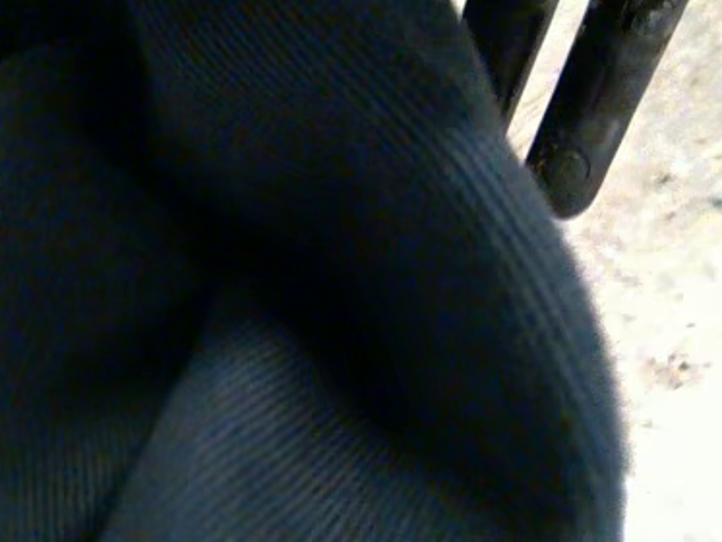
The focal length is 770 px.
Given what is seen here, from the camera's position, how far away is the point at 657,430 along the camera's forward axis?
1.849 ft

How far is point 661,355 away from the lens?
1.852 feet

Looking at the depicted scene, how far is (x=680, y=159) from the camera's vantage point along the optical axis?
565 millimetres

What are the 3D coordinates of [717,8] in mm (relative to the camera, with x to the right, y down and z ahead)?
(256, -189, 560)

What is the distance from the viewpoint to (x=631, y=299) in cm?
57.3

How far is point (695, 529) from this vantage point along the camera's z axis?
55.1 centimetres

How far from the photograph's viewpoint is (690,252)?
56.0cm

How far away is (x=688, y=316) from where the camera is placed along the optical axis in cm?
55.9

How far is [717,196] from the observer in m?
0.56

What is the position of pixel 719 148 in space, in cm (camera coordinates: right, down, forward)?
(25.3, -8.8, 55.6)

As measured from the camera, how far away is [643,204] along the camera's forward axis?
0.57 metres
